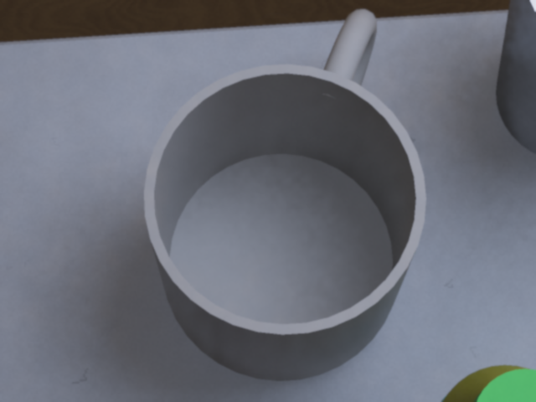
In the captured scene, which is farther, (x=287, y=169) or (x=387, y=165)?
(x=287, y=169)

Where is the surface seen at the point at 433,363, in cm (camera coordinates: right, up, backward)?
(5.7, -5.6, -49.3)

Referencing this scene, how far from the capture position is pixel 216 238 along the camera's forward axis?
0.50m

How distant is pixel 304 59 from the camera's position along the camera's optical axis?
52.5cm

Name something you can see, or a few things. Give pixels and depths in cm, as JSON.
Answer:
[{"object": "mug", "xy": [286, 213], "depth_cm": 50.4}]

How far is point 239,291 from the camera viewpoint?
0.49m

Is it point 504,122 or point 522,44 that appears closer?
point 522,44

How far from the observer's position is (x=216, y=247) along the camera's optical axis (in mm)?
500

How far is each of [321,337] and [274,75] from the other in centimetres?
8.1

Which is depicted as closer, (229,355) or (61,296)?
(229,355)

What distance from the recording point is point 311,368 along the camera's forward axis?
18.62 inches

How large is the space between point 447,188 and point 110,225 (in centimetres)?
12.1

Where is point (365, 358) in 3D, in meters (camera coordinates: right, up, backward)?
(0.034, -0.054, -0.493)

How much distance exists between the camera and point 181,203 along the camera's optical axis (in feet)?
1.62

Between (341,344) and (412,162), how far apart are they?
0.06 m

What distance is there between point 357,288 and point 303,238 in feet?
0.09

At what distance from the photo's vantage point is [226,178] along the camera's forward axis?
50.7cm

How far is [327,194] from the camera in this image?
50.6 cm
